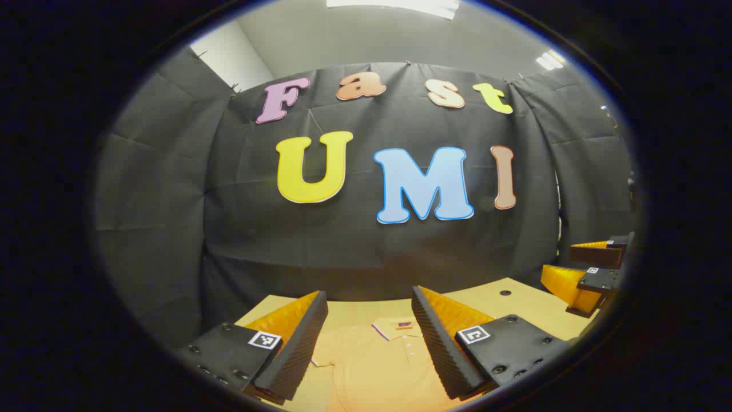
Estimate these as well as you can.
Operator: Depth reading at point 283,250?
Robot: 72.9 centimeters
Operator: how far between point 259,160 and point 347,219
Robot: 56.9 centimeters
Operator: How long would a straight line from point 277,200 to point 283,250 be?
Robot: 25.5 centimeters
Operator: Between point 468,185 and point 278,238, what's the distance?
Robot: 87.6 centimeters
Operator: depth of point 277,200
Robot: 74.9 centimeters
